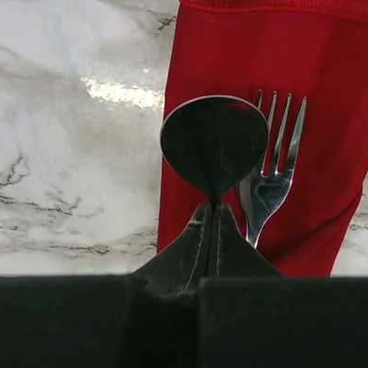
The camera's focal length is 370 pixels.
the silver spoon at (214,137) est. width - 0.036 meters
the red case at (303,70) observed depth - 0.126 meters
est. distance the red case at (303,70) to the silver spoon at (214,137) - 0.038 meters
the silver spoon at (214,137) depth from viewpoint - 0.127 meters
